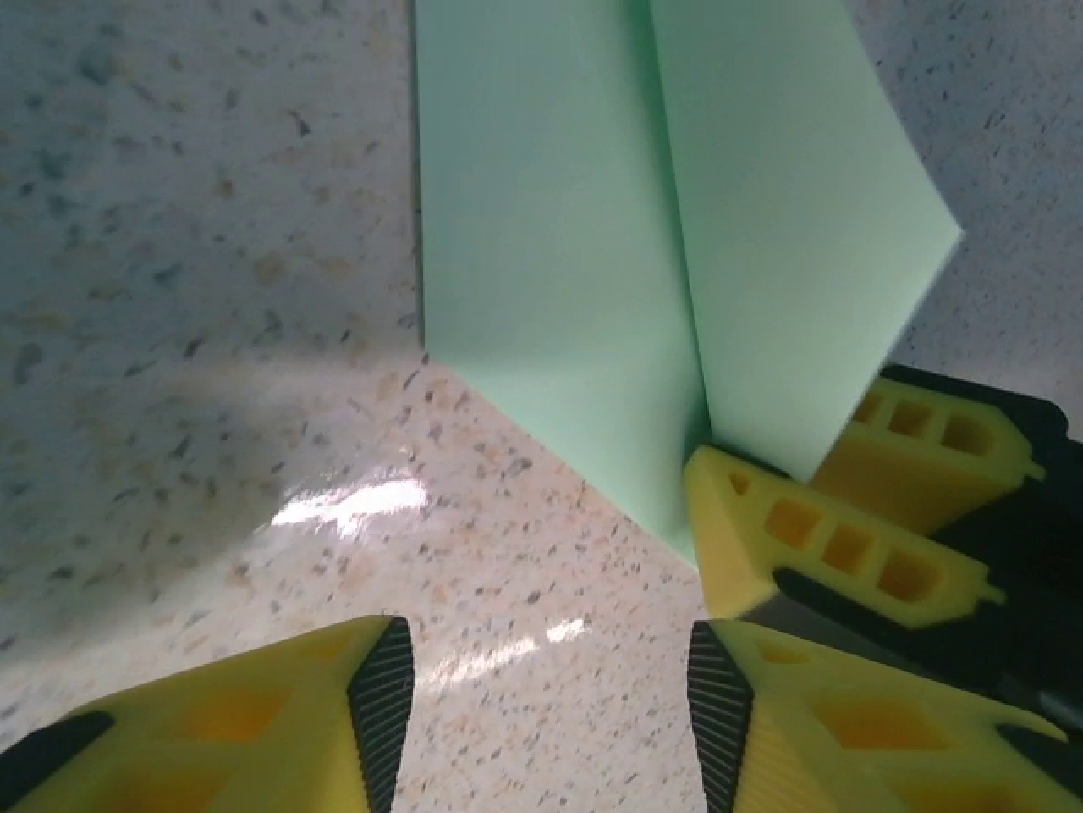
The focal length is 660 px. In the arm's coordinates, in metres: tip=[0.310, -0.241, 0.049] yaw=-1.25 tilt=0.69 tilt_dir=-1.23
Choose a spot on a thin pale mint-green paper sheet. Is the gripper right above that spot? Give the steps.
Thin pale mint-green paper sheet: at (554, 283)
Going straight down, the gripper lands at: (416, 520)
Error right in the picture ~ 0.032 m
Error up in the picture ~ 0.038 m
Picture right, in the arm's axes = (cos(yaw), sin(yaw)) = (cos(-1.25), sin(-1.25)) = (0.315, -0.949)
Picture up, in the arm's axes = (-sin(yaw), cos(yaw)) = (0.949, 0.315)
Move = error right * picture right + error up * picture up = 0.032 * (0.315, -0.949) + 0.038 * (0.949, 0.315) = (0.046, -0.018) m
Target = tip + move = (0.310, -0.241) + (0.046, -0.018) = (0.356, -0.259) m
Length of the move = sqrt(0.046**2 + (-0.018)**2) = 0.049 m
Lined up (within 0.02 m)? 0.049 >= 0.02, so no
